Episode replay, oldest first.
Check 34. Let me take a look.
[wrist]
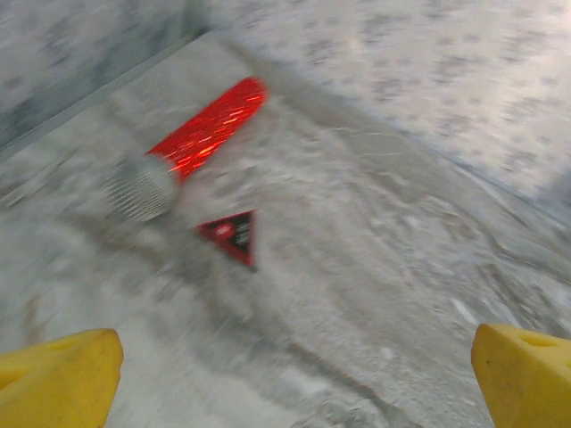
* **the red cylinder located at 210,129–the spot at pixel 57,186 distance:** 13.9 cm
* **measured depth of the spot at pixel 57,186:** 28.8 cm
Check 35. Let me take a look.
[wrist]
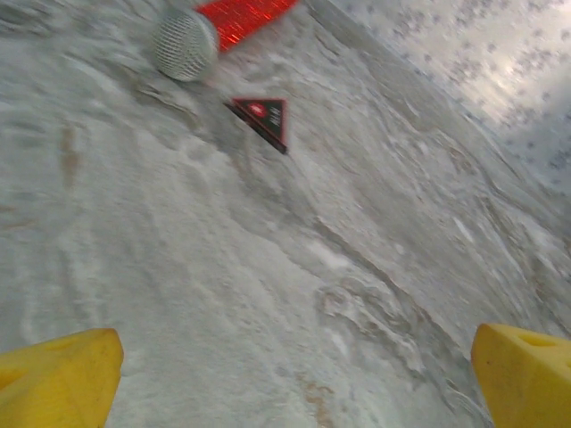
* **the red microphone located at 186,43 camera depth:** 25.0 cm
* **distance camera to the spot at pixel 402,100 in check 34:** 53.0 cm
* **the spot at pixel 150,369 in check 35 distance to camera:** 17.9 cm
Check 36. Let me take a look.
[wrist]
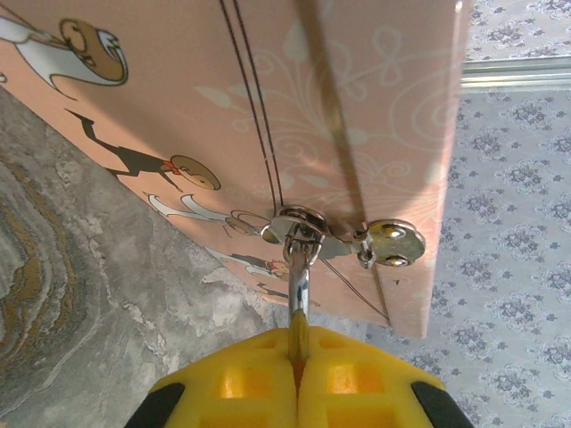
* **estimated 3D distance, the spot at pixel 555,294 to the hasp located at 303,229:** 64.0 cm
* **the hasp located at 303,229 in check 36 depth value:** 9.0 cm
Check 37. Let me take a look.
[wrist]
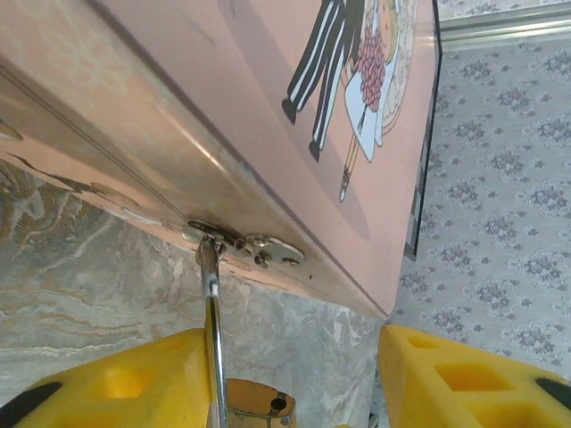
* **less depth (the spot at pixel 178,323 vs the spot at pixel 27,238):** The spot at pixel 27,238
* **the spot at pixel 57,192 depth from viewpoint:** 11.3 cm
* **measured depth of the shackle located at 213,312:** 8.7 cm
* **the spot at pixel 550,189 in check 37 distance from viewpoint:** 57.1 cm
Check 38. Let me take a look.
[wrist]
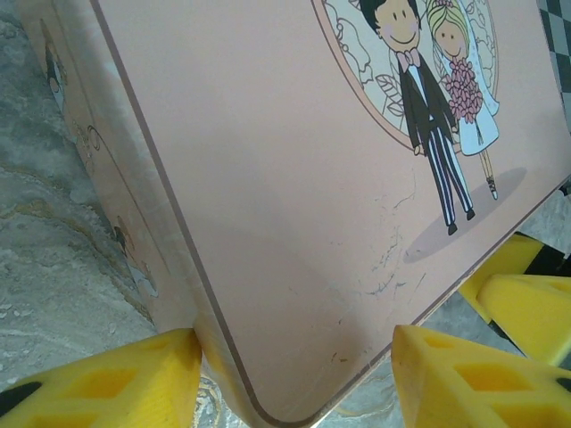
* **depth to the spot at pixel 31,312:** 12.4 cm
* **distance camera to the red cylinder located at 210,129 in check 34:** 33.7 cm
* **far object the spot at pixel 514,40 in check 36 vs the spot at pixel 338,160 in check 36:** The spot at pixel 514,40 in check 36
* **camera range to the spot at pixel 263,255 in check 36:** 12.8 cm
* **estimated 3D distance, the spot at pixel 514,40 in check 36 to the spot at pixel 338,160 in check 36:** 68.4 cm
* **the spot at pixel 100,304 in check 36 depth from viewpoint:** 9.8 cm
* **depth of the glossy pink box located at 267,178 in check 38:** 8.5 cm
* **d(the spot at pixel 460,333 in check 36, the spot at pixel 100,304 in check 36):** 62.3 cm
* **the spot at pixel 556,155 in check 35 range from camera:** 57.8 cm
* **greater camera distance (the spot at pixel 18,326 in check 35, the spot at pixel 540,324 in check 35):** The spot at pixel 540,324 in check 35
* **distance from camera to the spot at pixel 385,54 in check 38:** 11.6 cm
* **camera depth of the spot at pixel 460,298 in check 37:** 60.6 cm
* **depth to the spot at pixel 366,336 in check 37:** 49.2 cm
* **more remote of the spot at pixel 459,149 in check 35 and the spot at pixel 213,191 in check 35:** The spot at pixel 459,149 in check 35
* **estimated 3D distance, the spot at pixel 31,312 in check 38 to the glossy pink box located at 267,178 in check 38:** 10.5 cm
